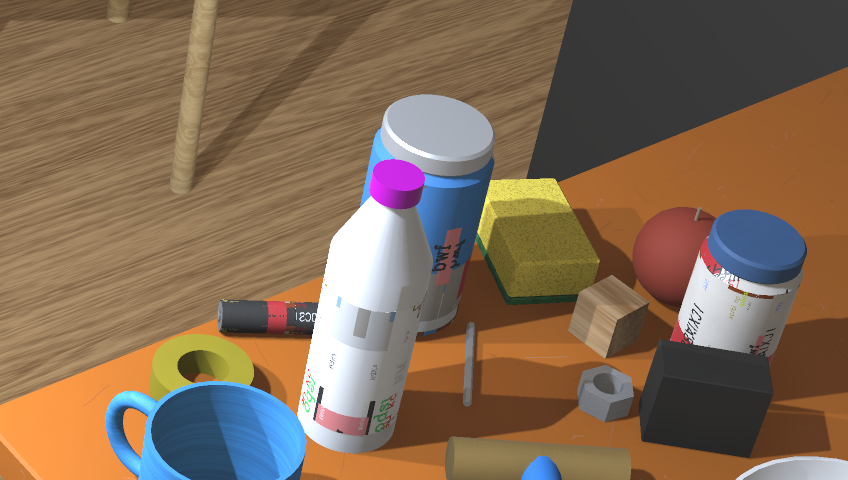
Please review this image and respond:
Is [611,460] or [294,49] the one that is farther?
[294,49]

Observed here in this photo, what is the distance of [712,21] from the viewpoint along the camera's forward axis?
2366 millimetres

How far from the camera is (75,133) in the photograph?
259.5cm

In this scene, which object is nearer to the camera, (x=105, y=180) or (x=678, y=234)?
(x=678, y=234)

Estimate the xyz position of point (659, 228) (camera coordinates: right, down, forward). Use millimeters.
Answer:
(160, -8, 1421)

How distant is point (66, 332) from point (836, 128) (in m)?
0.97

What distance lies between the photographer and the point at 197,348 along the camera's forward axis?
1295mm

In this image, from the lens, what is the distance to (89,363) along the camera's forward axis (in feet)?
7.44

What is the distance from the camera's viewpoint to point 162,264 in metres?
2.42

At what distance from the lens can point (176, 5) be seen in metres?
2.87

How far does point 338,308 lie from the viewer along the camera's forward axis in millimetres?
1215

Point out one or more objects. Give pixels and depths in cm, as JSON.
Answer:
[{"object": "battery", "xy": [266, 317], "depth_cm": 133.4}, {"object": "sponge", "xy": [534, 243], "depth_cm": 141.6}]

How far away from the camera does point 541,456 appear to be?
1.26 meters

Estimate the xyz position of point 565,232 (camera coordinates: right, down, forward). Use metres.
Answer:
(0.097, -0.005, 1.432)

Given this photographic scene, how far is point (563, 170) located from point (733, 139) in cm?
99.1

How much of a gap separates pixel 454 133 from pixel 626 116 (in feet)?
4.04

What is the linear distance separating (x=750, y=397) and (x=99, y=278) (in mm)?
1221
